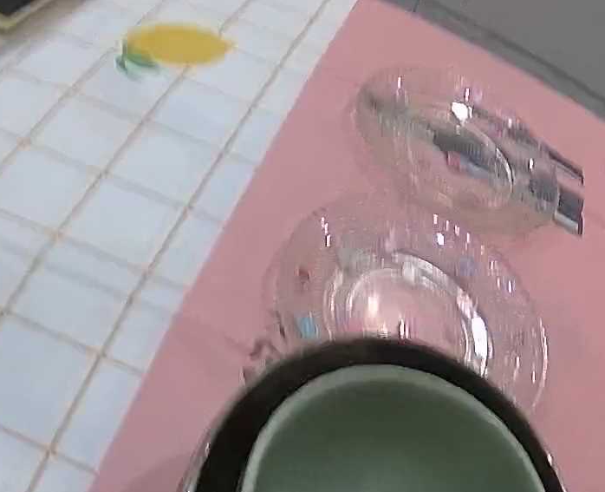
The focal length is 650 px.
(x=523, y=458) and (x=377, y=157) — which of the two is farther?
(x=377, y=157)

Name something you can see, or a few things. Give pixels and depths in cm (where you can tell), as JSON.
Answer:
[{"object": "steel bowl", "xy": [440, 360]}, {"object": "green bowl", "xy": [397, 464], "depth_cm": 18.8}]

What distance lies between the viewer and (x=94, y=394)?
10.21 inches

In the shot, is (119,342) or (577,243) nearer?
(119,342)

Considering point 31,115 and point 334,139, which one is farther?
point 334,139

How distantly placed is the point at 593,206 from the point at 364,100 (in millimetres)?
190

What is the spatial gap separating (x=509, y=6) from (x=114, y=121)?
1351 millimetres

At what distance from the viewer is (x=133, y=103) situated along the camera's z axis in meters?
0.375

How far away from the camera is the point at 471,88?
0.500 m

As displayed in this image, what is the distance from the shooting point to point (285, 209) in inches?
13.99

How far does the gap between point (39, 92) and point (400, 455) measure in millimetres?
299

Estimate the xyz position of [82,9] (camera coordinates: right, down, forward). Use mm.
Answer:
(-150, -175, 422)

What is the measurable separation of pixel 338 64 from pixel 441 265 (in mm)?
180

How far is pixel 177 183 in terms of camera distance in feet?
1.130

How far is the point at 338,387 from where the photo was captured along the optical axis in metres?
0.176

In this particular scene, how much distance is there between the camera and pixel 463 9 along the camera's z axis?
1495mm

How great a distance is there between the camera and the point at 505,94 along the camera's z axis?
0.518m

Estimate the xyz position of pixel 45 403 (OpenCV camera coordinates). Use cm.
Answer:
(-10.8, 6.3, 25.0)
